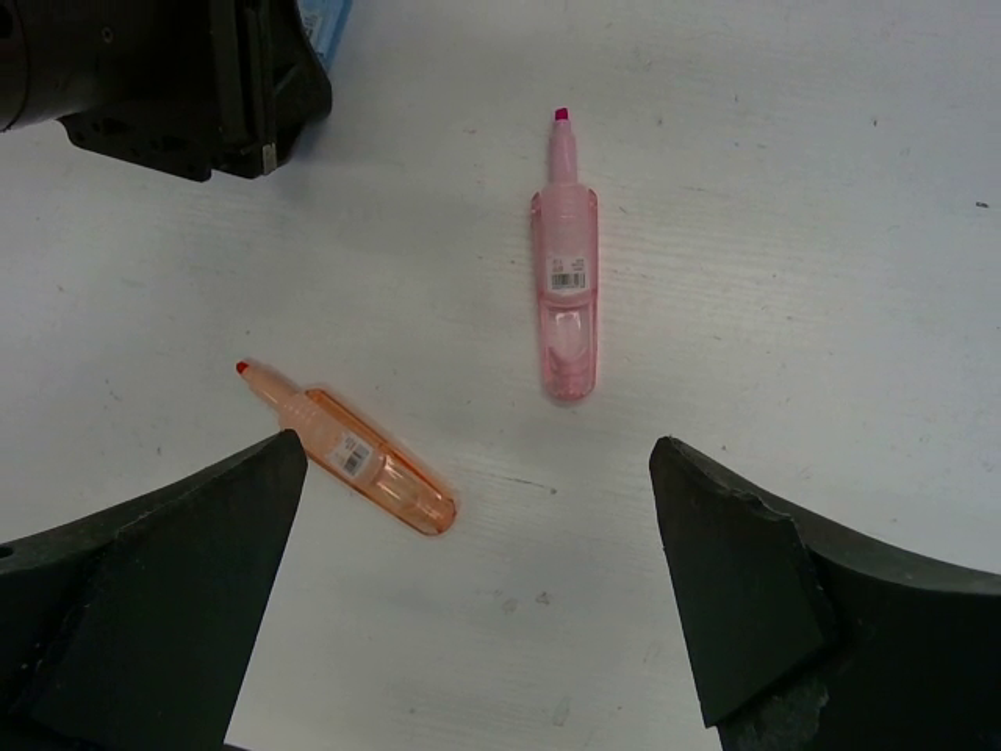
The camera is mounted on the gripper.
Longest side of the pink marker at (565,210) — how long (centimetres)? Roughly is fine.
12 cm

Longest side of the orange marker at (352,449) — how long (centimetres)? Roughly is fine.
12 cm

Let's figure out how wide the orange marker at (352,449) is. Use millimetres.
26 mm

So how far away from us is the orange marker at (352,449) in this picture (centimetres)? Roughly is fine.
26 cm

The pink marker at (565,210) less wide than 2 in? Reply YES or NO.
YES

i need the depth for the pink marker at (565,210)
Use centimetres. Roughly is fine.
24 cm

